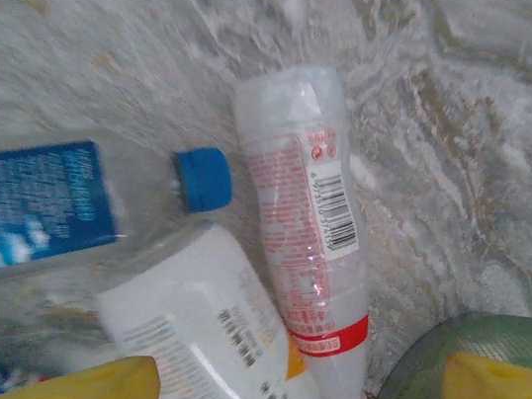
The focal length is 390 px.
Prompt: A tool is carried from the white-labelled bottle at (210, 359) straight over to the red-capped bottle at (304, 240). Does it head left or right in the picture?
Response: Right

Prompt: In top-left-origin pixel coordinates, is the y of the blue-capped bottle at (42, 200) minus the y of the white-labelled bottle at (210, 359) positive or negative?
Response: Negative

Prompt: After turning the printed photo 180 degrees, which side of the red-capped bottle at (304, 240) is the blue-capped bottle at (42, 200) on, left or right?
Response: Right

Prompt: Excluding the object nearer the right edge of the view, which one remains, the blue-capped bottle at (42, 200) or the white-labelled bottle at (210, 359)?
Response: The blue-capped bottle

